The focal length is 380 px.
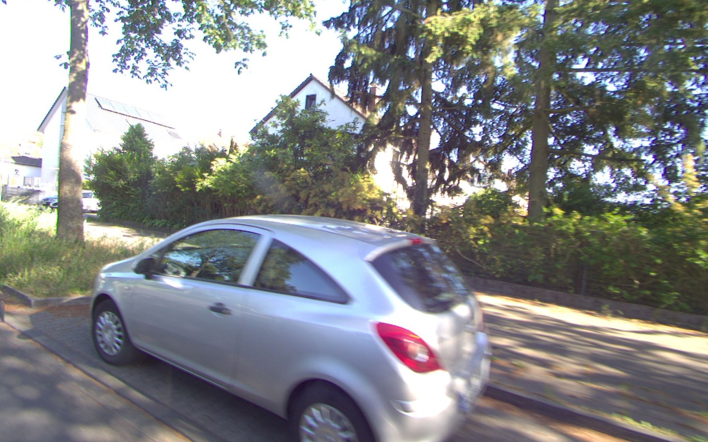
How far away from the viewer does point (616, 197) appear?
9371mm

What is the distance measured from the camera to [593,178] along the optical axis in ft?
39.5

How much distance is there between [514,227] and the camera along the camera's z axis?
8.47 meters

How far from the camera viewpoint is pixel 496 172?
49.3ft

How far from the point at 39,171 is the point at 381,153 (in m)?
44.9

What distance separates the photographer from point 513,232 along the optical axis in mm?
8756

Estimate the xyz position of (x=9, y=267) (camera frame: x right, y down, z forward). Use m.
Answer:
(-5.06, 0.66, 5.64)

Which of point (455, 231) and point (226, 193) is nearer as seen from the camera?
point (455, 231)

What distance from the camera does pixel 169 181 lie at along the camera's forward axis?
1450cm

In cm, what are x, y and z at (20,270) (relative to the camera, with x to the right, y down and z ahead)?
(-470, 67, 542)

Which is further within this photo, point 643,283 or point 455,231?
point 455,231

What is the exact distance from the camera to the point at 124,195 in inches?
641

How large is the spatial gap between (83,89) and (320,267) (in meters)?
6.78

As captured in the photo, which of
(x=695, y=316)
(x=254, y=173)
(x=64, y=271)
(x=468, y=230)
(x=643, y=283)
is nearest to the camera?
(x=64, y=271)

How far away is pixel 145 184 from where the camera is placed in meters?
15.6

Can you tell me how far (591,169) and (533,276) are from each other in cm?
589

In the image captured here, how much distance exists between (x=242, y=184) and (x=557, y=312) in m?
9.03

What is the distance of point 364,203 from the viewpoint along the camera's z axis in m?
9.78

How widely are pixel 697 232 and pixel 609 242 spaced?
1279 mm

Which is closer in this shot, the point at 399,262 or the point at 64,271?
the point at 399,262

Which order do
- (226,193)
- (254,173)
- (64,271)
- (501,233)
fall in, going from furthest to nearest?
(254,173)
(226,193)
(501,233)
(64,271)

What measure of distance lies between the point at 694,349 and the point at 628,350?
43.1 inches

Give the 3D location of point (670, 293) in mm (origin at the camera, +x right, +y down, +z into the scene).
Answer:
(6544, 1457, 7825)
